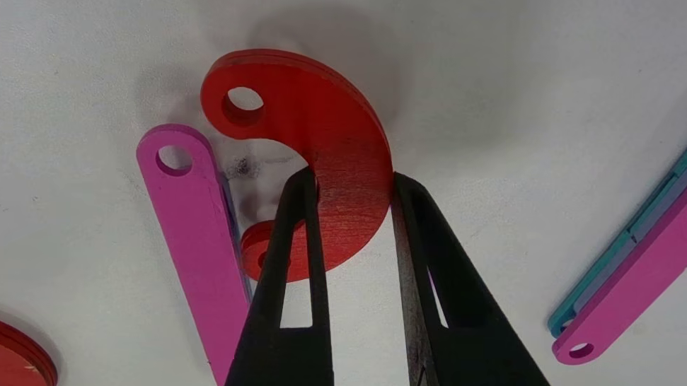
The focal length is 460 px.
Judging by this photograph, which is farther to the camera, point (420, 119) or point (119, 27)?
point (420, 119)

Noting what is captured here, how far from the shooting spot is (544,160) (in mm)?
142

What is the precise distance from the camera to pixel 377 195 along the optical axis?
124 mm

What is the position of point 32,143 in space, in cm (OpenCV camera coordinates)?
(-8.9, -1.4, 12.5)

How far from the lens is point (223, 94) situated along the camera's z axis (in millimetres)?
114

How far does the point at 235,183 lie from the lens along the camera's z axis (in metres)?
0.14

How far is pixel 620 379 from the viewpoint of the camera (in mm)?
215

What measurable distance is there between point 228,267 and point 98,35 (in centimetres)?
7.4

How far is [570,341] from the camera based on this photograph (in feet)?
0.57

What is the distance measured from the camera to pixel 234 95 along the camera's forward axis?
119 millimetres

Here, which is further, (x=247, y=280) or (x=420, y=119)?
(x=247, y=280)

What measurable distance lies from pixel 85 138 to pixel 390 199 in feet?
0.29

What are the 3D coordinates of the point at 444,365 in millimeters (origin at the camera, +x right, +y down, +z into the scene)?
(16, 27, 73)

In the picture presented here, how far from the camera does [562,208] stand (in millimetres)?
154

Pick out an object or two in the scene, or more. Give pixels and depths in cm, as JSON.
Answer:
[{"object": "red curve", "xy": [325, 158], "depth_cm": 11.8}]

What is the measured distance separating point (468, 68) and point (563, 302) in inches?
4.27

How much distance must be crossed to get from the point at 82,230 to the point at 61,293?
0.108 feet

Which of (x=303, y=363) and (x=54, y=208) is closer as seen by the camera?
(x=303, y=363)
